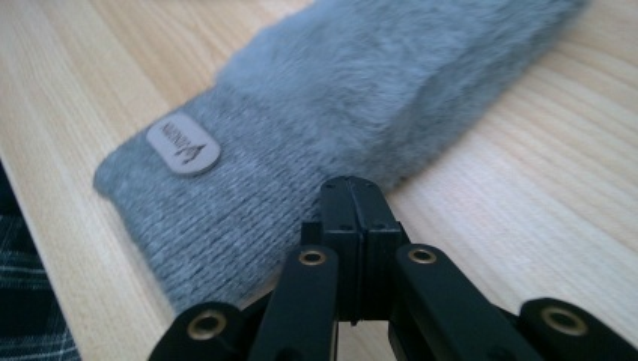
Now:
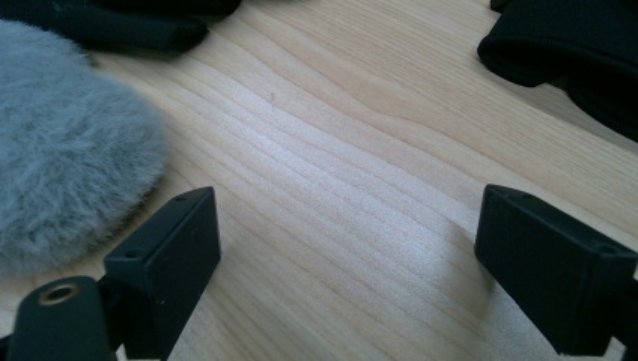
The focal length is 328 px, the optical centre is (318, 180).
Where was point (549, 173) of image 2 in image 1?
out of view
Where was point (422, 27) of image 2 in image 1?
out of view
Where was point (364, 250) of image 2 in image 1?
[542, 136]
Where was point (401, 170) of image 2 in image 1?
[574, 83]
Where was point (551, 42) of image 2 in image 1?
out of view
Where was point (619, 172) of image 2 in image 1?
out of view
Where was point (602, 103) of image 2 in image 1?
out of view
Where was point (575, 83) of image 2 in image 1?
out of view
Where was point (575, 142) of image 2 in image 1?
out of view
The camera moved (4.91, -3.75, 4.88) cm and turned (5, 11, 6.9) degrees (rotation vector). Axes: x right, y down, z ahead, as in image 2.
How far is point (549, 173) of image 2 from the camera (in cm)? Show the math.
Same point in image 1: out of view, so can't triangulate
Depth by eye ≈ 11.7 cm
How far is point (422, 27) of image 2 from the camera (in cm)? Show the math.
Same point in image 1: out of view, so can't triangulate
Depth by eye ≈ 15.5 cm
